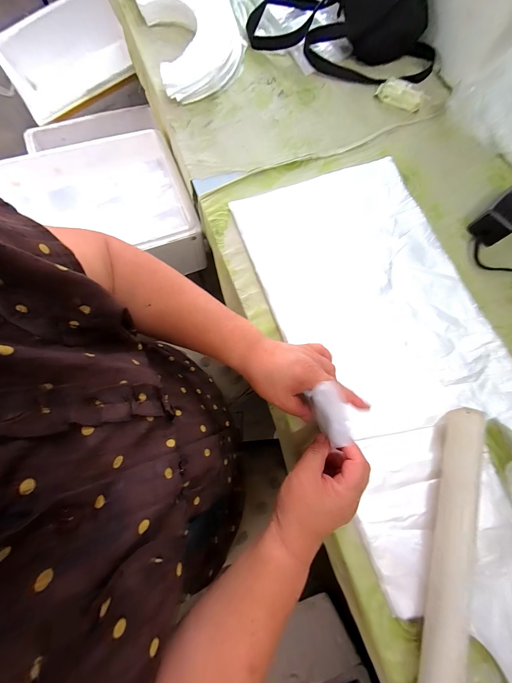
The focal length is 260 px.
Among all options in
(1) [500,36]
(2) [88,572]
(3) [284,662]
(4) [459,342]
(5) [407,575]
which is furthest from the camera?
(3) [284,662]

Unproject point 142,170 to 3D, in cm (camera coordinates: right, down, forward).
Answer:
(-25.5, -38.4, 57.7)

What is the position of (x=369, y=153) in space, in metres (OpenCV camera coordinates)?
(0.216, -0.358, 0.489)

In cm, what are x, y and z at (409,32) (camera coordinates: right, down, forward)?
(29.6, -59.7, 49.8)

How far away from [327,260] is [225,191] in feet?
0.729

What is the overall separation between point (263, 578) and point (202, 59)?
826 mm

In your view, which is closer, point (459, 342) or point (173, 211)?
point (459, 342)

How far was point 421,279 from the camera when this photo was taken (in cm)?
41.8

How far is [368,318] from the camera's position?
403 millimetres

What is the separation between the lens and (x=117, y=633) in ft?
0.495

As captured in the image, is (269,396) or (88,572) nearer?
(88,572)

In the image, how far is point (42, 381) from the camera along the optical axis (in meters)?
0.156

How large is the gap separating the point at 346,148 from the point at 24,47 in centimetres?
151.3

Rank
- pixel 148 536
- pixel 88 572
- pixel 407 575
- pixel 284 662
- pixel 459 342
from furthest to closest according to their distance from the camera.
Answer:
pixel 284 662 > pixel 459 342 > pixel 407 575 > pixel 148 536 > pixel 88 572

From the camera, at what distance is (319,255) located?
0.433m

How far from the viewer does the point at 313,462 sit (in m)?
0.290

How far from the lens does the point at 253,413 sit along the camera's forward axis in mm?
981

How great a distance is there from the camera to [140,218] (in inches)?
21.45

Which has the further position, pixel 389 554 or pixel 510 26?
pixel 510 26

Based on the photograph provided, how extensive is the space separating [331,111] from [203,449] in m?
0.647

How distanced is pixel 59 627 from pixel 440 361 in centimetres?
46.7

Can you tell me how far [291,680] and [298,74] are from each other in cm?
135.1

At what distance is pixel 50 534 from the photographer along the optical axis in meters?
0.140
